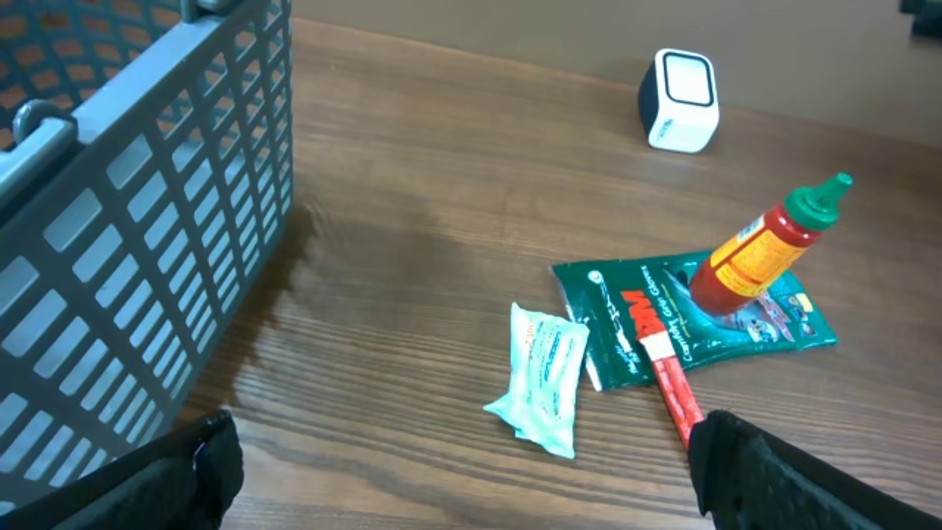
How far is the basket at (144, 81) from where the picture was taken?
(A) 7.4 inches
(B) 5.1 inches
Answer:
(A) 7.4 inches
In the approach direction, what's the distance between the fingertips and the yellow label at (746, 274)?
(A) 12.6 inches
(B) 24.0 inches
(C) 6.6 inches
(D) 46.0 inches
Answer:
(A) 12.6 inches
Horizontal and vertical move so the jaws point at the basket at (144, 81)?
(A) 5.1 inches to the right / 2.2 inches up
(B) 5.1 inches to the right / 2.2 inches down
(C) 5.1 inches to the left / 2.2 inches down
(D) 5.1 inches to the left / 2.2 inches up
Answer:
(D) 5.1 inches to the left / 2.2 inches up
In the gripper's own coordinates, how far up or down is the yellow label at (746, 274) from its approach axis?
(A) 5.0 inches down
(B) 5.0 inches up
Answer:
(A) 5.0 inches down
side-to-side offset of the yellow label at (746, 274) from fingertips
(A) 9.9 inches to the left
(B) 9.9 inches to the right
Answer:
(B) 9.9 inches to the right
